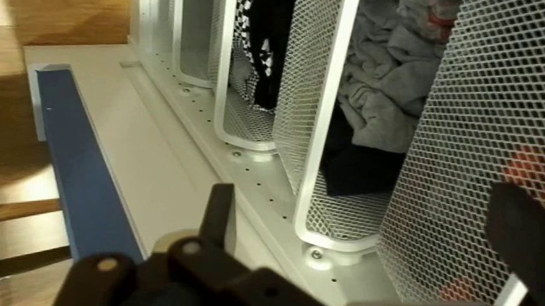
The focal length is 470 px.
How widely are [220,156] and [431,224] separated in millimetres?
287

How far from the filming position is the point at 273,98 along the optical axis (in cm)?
53.3

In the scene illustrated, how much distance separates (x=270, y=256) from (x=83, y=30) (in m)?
0.579

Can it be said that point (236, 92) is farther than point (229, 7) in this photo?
Yes

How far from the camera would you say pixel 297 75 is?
0.427 m

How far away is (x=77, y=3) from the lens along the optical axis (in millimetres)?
779

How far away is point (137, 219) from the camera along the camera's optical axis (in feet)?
1.490

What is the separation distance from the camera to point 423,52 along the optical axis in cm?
41.1

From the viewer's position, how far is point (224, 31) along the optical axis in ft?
1.562

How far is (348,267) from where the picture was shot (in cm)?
41.0

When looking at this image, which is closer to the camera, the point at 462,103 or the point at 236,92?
the point at 462,103

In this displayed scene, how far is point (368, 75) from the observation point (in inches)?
17.22

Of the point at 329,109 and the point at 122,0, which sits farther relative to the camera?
the point at 122,0

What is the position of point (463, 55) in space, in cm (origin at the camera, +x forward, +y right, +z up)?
(28.1, 11.5, 5.8)

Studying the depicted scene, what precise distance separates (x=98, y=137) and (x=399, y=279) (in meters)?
0.399

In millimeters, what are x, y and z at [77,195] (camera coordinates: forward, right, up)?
(501, -208, -45)

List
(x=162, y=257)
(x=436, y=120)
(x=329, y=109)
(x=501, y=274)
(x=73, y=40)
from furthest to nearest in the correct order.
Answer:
(x=73, y=40), (x=329, y=109), (x=436, y=120), (x=501, y=274), (x=162, y=257)

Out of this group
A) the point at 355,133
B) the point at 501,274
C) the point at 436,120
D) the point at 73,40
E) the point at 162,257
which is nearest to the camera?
the point at 162,257

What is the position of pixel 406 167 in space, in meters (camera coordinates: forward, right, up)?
(0.338, 0.096, -0.011)

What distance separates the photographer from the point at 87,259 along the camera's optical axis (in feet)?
0.359

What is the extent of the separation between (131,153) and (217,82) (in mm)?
134

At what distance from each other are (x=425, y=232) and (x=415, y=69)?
0.160 m

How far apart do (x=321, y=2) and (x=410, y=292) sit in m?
0.231
